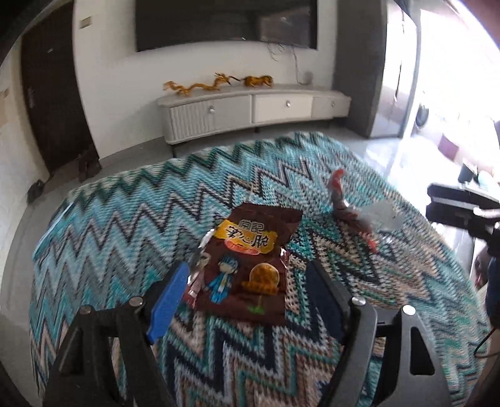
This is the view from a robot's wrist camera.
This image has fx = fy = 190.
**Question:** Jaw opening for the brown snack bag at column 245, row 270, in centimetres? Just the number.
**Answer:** 7.2

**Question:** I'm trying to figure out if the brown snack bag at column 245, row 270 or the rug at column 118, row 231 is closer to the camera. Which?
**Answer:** brown snack bag

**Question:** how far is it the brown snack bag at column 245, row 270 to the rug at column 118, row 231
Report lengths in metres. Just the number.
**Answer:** 0.168

